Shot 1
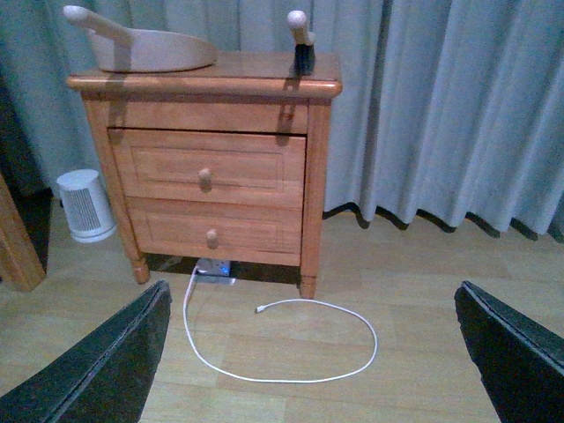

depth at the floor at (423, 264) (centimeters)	101.3
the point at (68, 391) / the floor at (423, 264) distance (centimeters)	105.6
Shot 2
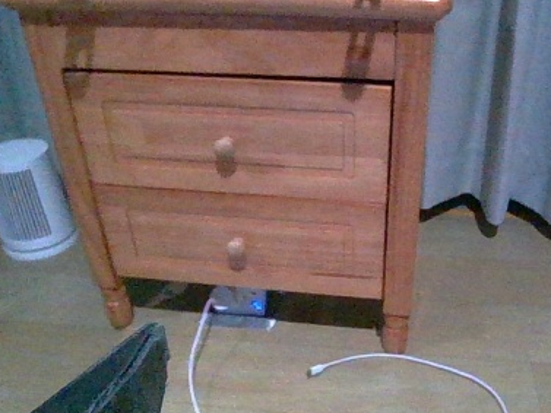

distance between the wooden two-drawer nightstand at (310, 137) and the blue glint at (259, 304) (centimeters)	34.9
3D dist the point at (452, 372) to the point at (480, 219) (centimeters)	45.1
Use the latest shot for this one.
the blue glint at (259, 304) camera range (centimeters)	91.3
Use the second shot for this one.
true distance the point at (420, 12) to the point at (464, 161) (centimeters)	51.2
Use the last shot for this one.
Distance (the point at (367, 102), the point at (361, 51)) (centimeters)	5.7
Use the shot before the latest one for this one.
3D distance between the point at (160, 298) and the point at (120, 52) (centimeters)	61.4
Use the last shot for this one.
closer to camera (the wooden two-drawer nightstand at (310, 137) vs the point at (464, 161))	wooden two-drawer nightstand at (310, 137)
